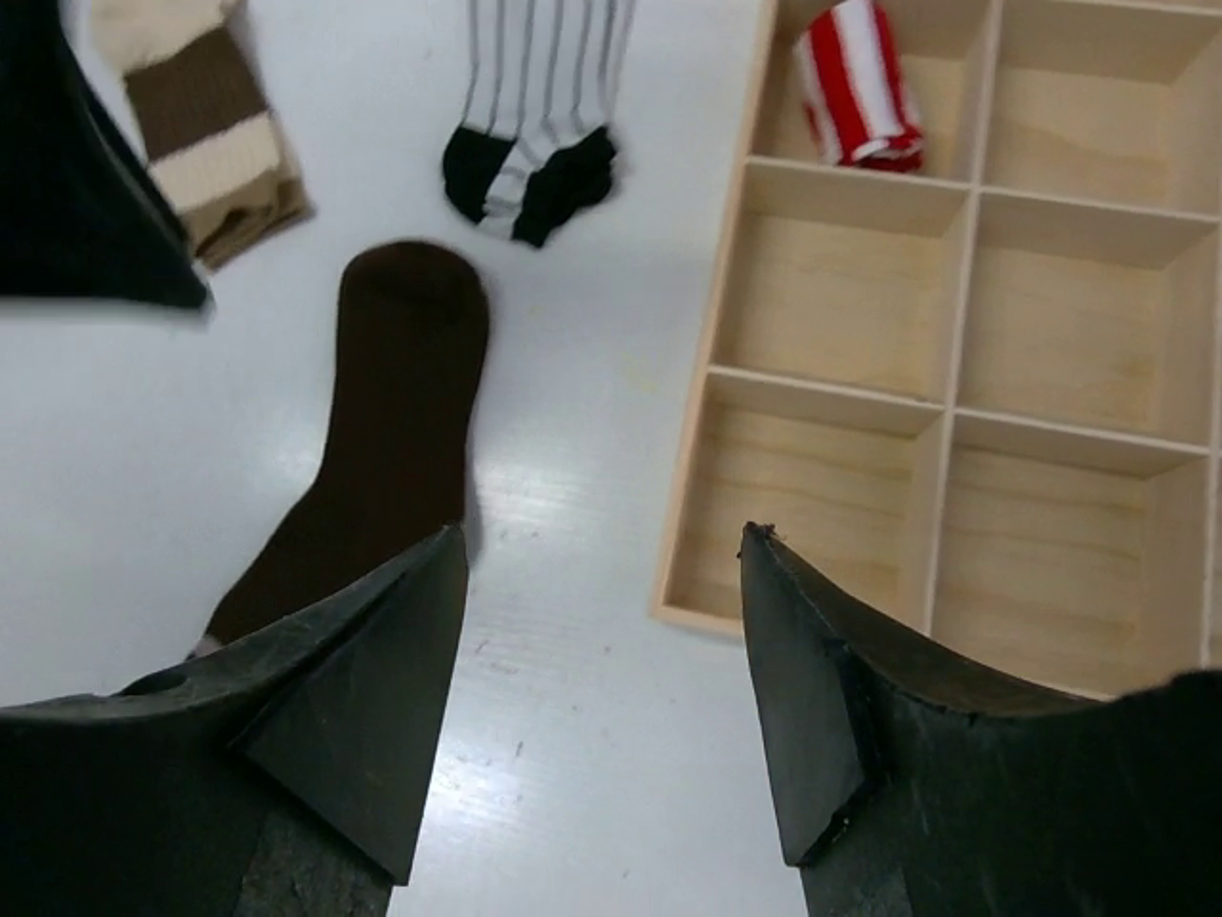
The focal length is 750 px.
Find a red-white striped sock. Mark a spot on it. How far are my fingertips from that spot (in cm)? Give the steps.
Where the fingertips would meet: pixel (599, 548), depth ~ 14.9 cm
Red-white striped sock: pixel (860, 104), depth ~ 36.0 cm
Forward = object depth - fingertip depth = 36.0 - 14.9 = 21.1 cm
Right of the fingertips ~ 11.8 cm
Down from the fingertips ~ -18.8 cm
Distance = sqrt(forward**2 + right**2 + down**2) = sqrt(21.1**2 + 11.8**2 + (-18.8)**2) = 30.6 cm
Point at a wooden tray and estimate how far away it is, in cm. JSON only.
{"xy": [860, 411], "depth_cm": 34.6}
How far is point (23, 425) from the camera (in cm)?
41.8
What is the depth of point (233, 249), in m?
0.426
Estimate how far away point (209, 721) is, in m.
0.061
